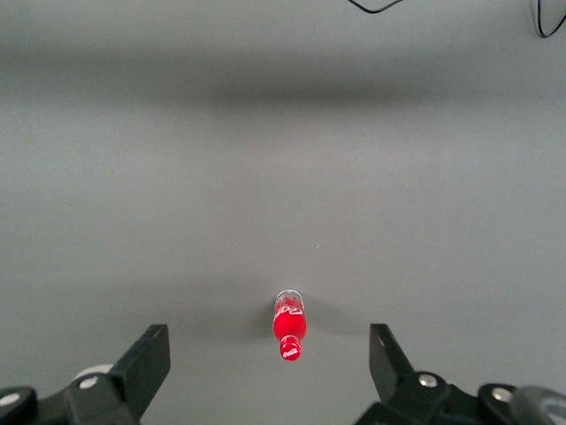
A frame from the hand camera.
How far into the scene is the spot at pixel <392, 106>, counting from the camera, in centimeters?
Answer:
60.7 cm
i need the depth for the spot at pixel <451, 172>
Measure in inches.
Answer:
24.2 in
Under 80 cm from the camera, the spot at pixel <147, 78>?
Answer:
Yep
